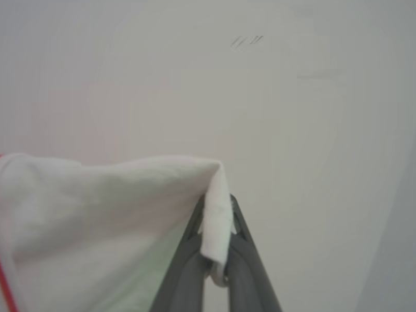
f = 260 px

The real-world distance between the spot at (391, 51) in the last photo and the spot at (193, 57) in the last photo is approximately 264 mm.
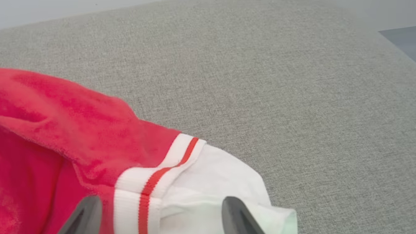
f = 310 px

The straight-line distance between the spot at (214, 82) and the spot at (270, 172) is 95 mm.
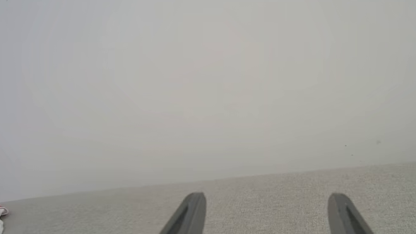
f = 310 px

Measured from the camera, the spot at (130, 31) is 616 mm away.
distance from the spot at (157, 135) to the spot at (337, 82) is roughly 376 mm
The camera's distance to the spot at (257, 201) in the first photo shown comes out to 276 mm.
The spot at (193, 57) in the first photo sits 289 mm from the camera.
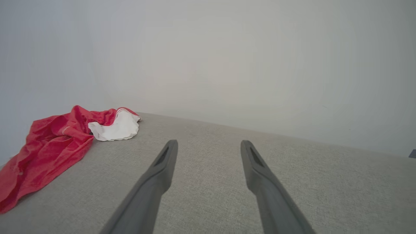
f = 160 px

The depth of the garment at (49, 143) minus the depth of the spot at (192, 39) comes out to -200 mm.
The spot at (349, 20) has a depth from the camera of 349 mm.
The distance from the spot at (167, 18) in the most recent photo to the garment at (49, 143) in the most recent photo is 477 mm.
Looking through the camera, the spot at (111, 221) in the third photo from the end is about 109 mm away.
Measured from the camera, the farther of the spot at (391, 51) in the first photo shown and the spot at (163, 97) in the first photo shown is the spot at (391, 51) in the first photo shown.
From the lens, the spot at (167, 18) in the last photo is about 532 mm away.
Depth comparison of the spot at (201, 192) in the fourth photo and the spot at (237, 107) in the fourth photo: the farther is the spot at (237, 107) in the fourth photo.
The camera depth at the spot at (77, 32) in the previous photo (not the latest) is 643 mm.
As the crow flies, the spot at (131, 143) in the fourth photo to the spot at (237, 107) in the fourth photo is 356 mm.
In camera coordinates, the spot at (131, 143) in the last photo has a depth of 354 mm.
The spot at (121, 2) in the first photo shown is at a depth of 273 mm.
